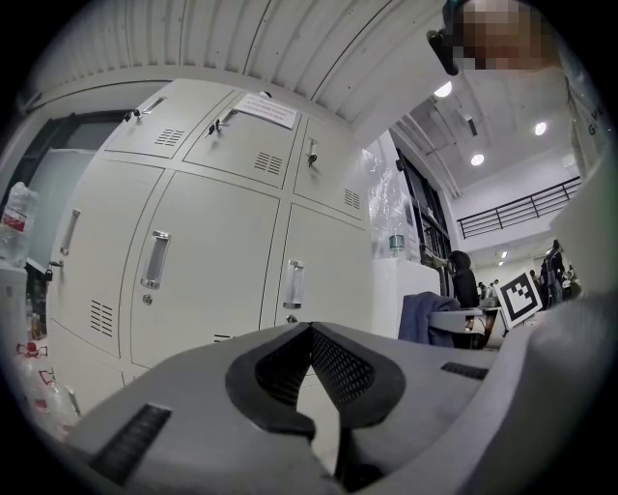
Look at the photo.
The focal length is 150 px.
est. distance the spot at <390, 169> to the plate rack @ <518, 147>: Not visible
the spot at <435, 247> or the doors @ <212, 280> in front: The doors @ <212, 280>
